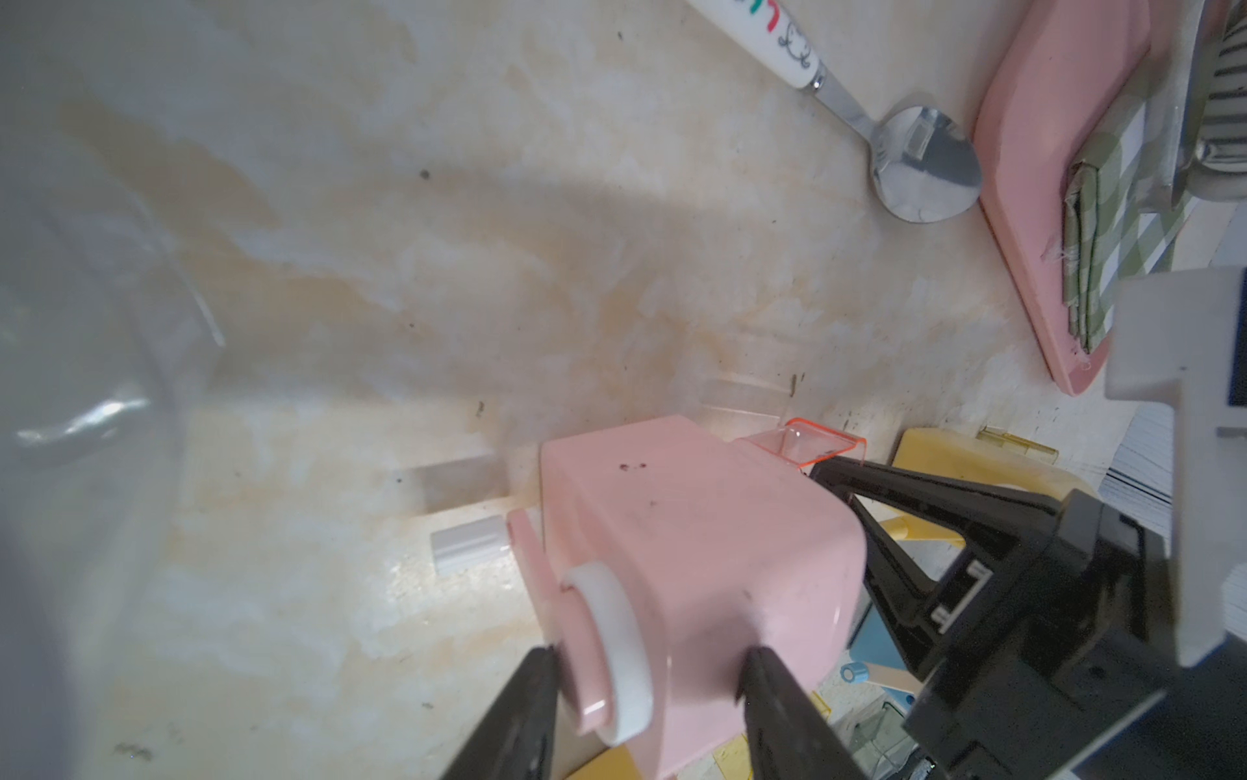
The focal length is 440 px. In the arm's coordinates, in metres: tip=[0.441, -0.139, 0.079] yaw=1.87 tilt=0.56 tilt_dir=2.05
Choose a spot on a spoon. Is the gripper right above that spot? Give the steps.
Spoon: at (924, 160)
Going straight down, the gripper lands at: (631, 649)
Error right in the picture: about 0.159 m
Error up in the picture: about 0.102 m
Picture right, in the arm's axes = (cos(yaw), sin(yaw)) = (cos(1.87), sin(1.87)) = (-0.295, 0.956)
Picture up, in the arm's axes = (-sin(yaw), cos(yaw)) = (-0.956, -0.295)
Move = error right * picture right + error up * picture up = 0.159 * (-0.295, 0.956) + 0.102 * (-0.956, -0.295) = (-0.144, 0.122) m
New position = tip + move = (0.441, -0.139) + (-0.144, 0.122) = (0.297, -0.017) m
Length of the move = sqrt((-0.144)^2 + 0.122^2) = 0.189 m
Lined up (within 0.02 m)? 0.189 >= 0.02, so no
